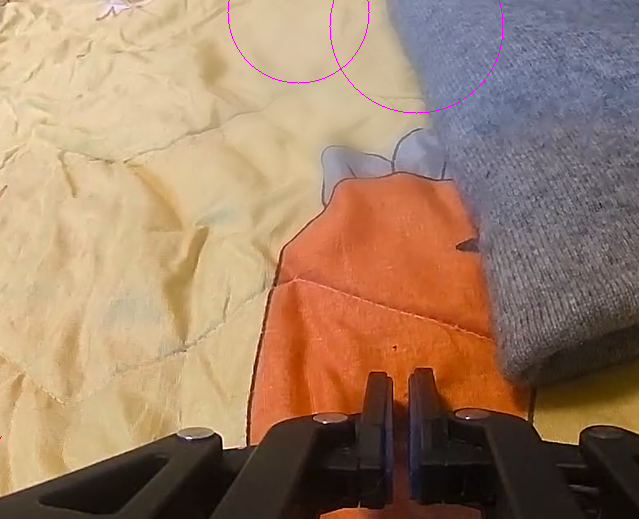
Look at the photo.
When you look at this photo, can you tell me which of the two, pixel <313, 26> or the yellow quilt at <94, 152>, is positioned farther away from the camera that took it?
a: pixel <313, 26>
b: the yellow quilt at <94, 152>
a
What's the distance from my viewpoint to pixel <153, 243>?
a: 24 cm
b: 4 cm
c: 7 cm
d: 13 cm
a
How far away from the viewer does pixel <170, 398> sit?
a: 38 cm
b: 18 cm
b
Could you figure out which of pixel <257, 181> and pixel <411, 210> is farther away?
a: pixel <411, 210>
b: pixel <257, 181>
b
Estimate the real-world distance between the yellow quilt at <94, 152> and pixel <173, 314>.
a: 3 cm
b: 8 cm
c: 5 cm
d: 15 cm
d
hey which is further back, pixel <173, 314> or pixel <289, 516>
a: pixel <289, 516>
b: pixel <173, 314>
b
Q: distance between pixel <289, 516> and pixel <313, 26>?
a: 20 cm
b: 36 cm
b
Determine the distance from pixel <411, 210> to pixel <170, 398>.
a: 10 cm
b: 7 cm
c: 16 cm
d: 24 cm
a
